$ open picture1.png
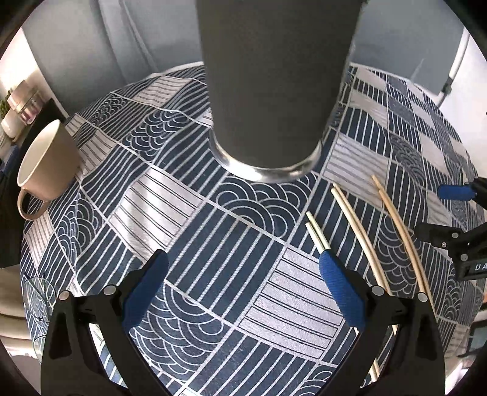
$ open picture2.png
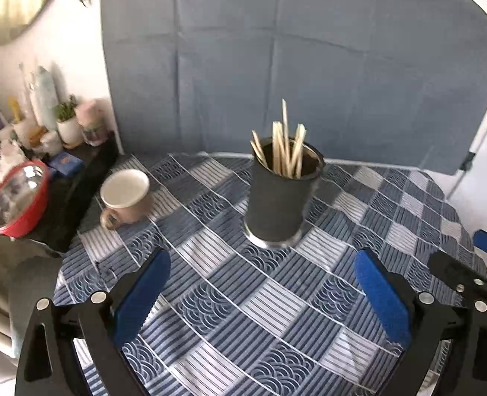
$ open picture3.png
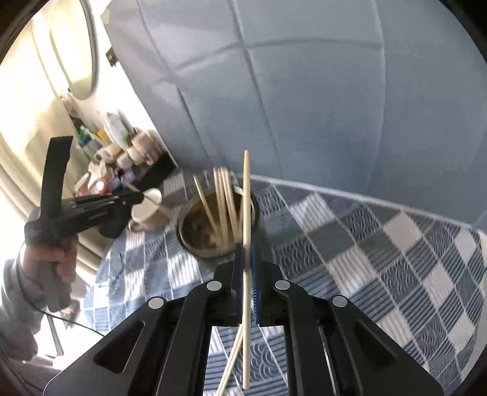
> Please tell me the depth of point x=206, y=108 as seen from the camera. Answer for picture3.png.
roughly 36.7 cm
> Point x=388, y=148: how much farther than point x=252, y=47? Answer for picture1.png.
roughly 11.4 cm
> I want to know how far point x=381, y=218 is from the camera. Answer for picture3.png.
roughly 31.0 cm
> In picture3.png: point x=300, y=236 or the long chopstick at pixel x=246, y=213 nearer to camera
the long chopstick at pixel x=246, y=213
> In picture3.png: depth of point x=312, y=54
roughly 18.7 cm
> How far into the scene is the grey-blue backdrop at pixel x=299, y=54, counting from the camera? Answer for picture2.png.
roughly 39.2 cm
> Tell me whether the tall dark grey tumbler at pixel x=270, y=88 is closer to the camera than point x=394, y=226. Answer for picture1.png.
yes
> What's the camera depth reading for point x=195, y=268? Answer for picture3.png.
roughly 36.3 cm
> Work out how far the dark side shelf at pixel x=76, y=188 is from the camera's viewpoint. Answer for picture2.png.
roughly 38.6 cm
